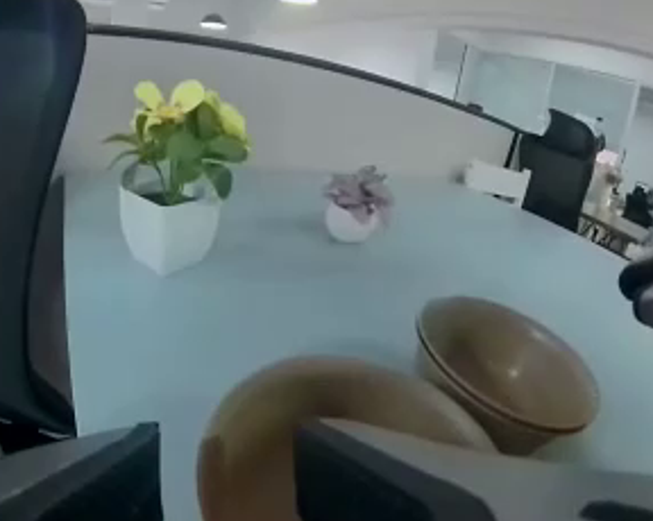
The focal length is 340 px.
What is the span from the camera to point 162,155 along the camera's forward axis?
207 millimetres

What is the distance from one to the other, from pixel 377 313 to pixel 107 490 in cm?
26.4

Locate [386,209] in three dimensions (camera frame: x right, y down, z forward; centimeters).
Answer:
(7.0, -5.8, 40.2)

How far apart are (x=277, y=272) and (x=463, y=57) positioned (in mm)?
5000

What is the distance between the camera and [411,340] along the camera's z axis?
0.926 feet

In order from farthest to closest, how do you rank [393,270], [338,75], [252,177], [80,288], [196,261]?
1. [338,75]
2. [252,177]
3. [393,270]
4. [196,261]
5. [80,288]

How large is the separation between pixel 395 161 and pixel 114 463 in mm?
993

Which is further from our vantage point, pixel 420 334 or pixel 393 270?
pixel 393 270

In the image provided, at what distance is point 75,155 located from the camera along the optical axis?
1.460 feet

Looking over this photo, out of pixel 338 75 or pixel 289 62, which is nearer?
pixel 289 62

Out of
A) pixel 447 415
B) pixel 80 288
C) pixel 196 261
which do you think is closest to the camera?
pixel 447 415

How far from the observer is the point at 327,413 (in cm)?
14.9

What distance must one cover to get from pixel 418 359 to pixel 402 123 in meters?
0.86

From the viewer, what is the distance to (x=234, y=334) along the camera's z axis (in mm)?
230

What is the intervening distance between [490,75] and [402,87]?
4330 mm

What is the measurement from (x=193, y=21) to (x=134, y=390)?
598.2 centimetres

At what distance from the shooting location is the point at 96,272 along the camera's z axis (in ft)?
0.78

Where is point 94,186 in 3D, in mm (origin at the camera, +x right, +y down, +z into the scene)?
(-328, -108, 405)

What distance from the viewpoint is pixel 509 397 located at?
0.23m

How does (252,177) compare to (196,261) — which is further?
(252,177)

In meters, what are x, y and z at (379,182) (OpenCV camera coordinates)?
(0.065, -0.091, 0.410)

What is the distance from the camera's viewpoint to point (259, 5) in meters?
4.47

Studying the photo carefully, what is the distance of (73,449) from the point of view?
6.2 cm
